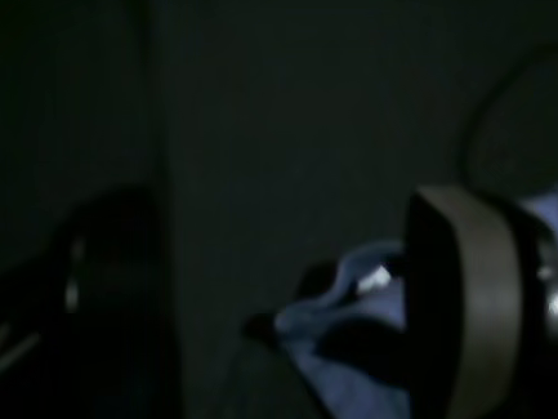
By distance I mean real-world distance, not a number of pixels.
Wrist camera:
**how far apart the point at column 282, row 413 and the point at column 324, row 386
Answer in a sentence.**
They're about 1.9 cm apart.

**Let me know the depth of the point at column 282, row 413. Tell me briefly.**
About 26.7 cm from the camera.

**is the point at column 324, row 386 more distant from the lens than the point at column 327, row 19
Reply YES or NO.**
NO

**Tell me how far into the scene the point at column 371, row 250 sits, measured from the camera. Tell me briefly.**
29.7 cm, roughly.

